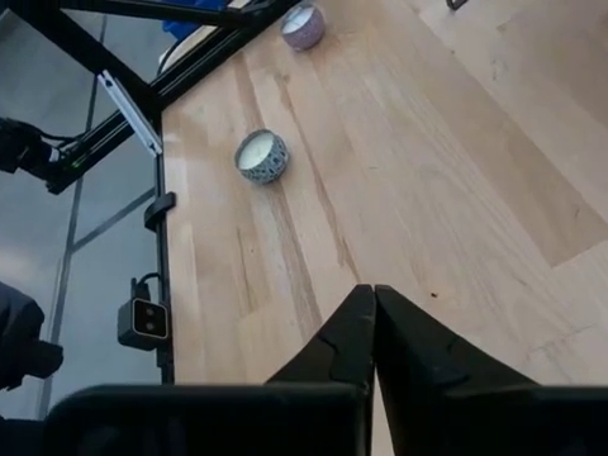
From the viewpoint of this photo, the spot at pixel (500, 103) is 0.370 m away.
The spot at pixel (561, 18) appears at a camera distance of 0.374 m.
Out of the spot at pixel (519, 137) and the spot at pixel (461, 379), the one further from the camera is the spot at pixel (519, 137).
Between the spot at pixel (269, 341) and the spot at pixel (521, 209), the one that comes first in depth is the spot at pixel (521, 209).
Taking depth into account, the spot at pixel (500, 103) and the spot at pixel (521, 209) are 0.114 m apart.
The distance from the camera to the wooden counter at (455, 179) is 0.363 m.
